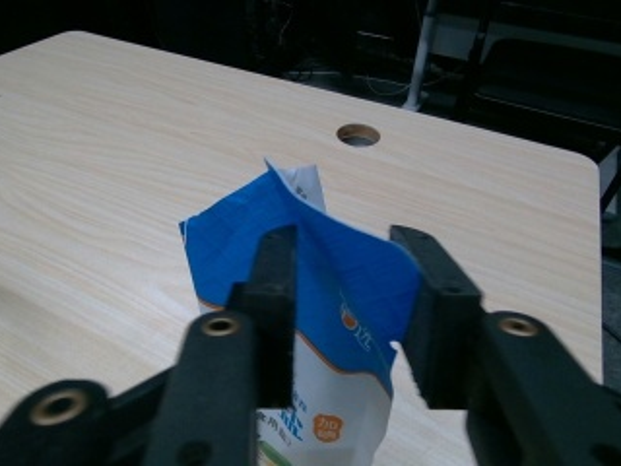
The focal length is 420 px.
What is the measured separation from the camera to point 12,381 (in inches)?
10.28

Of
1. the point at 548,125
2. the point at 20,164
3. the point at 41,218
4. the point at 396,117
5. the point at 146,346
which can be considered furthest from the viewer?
the point at 548,125

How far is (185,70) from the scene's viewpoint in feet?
1.931

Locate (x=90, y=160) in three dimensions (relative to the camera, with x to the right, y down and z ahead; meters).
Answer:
(-0.228, -0.075, 0.432)

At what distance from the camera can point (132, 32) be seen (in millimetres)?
1432

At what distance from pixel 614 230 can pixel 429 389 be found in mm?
1580

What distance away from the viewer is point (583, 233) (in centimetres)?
38.0

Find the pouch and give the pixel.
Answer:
(323, 321)

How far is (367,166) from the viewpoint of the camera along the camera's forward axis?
0.440m

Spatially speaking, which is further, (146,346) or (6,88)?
(6,88)

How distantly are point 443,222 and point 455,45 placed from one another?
1.446 meters

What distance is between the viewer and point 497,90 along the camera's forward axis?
3.418ft

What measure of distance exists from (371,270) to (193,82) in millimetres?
546

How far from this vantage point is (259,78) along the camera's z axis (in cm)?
58.0

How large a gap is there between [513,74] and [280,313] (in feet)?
4.080

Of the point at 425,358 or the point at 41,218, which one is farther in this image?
the point at 41,218

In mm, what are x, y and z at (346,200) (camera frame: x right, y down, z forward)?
(34, -30, 399)

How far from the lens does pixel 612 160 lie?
4.347 feet
